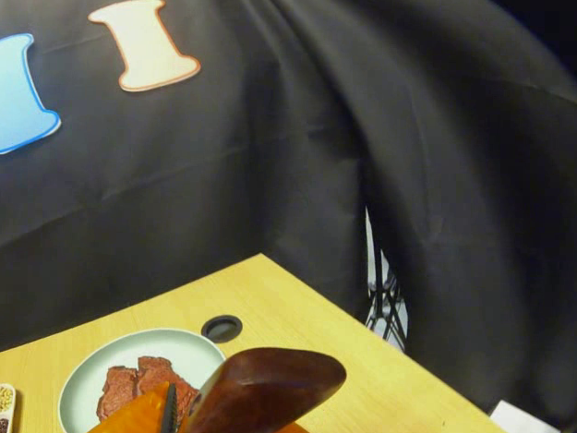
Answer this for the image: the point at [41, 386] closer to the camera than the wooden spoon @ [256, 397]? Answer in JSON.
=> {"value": false}
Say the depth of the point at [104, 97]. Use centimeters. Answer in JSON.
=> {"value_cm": 43.1}
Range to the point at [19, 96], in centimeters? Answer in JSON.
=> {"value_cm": 32.8}
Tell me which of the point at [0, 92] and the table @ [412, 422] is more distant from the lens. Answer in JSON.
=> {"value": "point at [0, 92]"}
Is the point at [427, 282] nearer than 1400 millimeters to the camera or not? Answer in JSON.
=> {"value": true}
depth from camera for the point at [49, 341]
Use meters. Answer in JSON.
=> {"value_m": 0.325}
